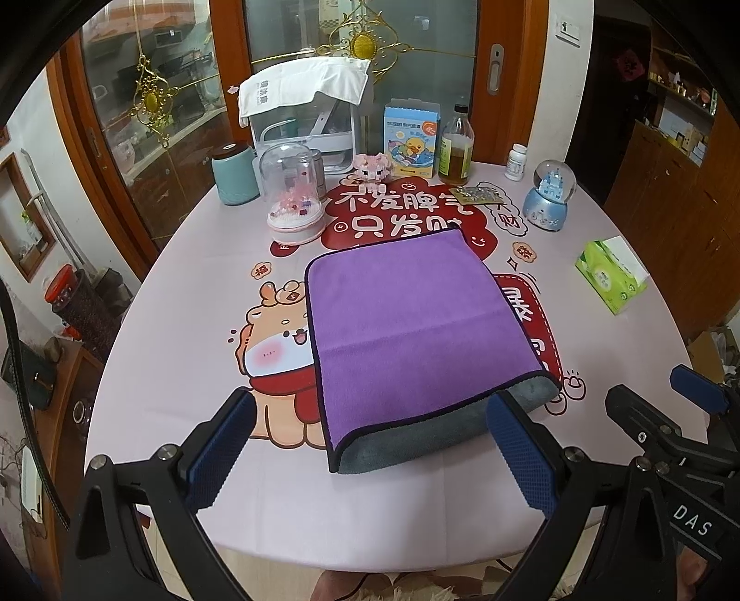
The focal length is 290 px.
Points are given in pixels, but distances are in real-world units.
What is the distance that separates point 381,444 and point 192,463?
24.0 centimetres

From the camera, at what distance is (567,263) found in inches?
17.99

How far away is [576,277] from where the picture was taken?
0.434 metres

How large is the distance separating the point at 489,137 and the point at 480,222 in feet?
1.278

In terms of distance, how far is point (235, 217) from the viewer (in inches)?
21.90

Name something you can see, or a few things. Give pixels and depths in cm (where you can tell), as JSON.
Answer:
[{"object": "teal jar", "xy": [233, 174], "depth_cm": 52.3}, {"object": "snow globe", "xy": [550, 194], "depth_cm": 46.7}, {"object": "duck box", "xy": [411, 139], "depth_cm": 56.1}, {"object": "glass dome", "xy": [295, 199]}, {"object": "purple towel", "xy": [416, 324], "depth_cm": 37.6}, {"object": "table", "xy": [601, 352], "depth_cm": 34.0}]

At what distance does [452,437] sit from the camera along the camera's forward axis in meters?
0.275

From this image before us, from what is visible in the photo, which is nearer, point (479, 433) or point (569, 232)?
point (479, 433)

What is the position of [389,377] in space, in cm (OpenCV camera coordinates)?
(2.4, 7.5, 33.2)

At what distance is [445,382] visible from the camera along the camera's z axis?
12.80 inches

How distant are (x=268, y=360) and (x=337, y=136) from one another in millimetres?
510

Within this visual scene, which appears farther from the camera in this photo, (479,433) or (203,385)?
(203,385)

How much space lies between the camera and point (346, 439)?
271 millimetres

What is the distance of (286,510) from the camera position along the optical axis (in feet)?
0.792

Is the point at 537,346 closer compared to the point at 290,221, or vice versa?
the point at 537,346

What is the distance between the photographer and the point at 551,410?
0.973 feet

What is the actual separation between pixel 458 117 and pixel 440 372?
529mm

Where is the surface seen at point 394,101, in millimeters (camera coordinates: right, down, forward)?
(59, -475, 509)
